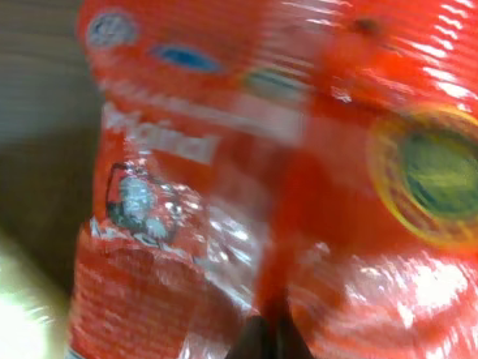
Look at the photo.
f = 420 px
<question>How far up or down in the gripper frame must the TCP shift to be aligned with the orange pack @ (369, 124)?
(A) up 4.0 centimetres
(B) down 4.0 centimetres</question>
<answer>A</answer>
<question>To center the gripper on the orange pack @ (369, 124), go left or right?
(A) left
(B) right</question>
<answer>B</answer>
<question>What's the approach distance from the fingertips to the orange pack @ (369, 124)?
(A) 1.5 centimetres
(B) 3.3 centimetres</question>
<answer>B</answer>
